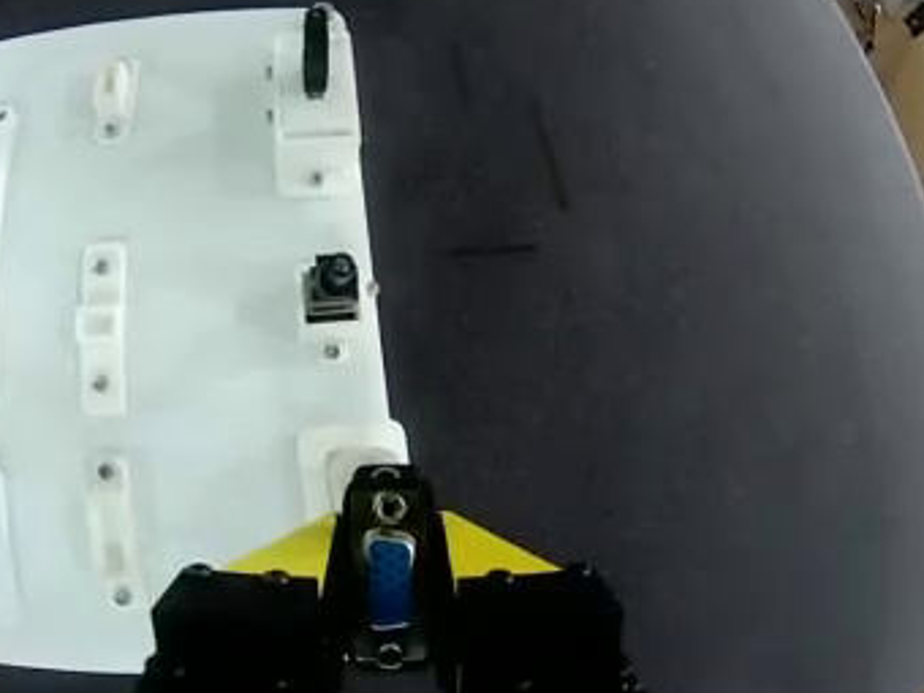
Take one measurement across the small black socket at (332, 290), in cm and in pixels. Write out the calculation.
Actual size ≈ 2.1 cm
Edges: (332, 254), (332, 322)
Size in pixels = 322 - 254 = 68 px
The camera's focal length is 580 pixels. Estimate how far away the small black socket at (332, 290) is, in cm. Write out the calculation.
Depth = focal length · actual size / size in pixels = 580 · 2.1 / 68 = 17.9 cm
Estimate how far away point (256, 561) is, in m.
0.09
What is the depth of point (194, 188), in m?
0.19
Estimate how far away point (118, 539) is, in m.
0.15
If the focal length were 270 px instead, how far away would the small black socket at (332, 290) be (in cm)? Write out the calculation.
Depth = focal length · actual size / size in pixels = 270 · 2.1 / 68 = 8.3 cm
